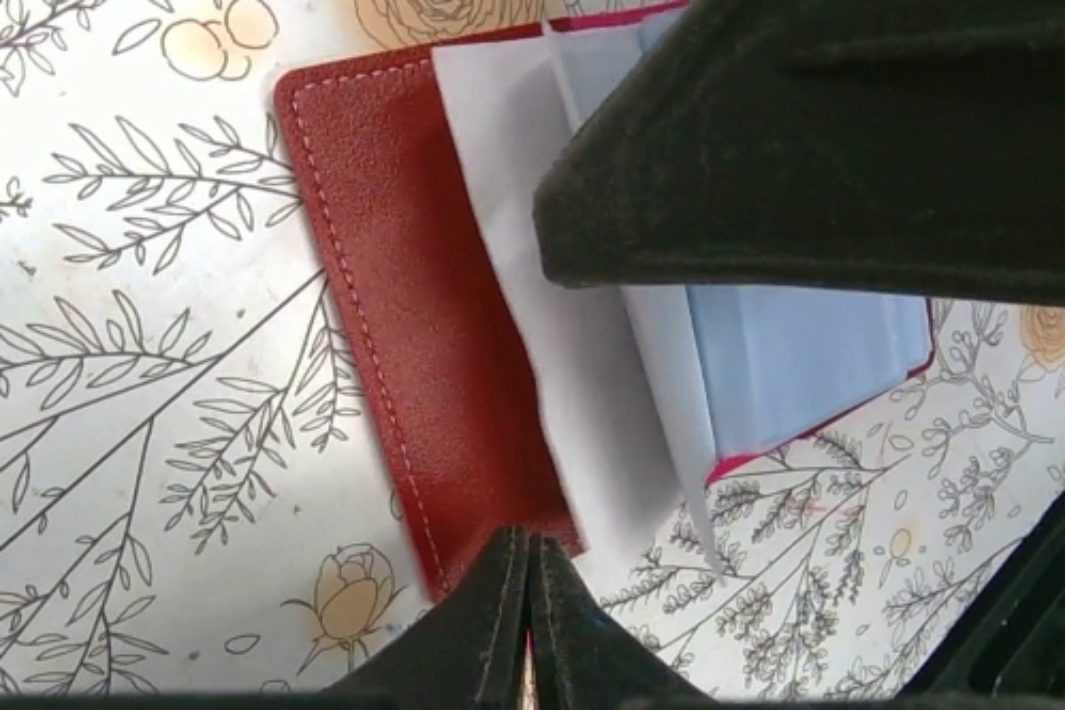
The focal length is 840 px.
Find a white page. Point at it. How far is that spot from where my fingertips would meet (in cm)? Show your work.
Where the fingertips would meet: pixel (526, 552), depth: about 14.9 cm
White page: pixel (502, 103), depth: about 15.4 cm
Ahead = object depth - fingertip depth = 15.4 - 14.9 = 0.5 cm
Right of the fingertips: about -0.5 cm
Down from the fingertips: about -8.2 cm
Total distance = sqrt(ahead^2 + right^2 + down^2) = sqrt(0.5^2 + (-0.5)^2 + (-8.2)^2) = 8.2 cm
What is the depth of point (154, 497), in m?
0.141
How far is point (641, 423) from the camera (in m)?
0.185
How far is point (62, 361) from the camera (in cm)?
13.0
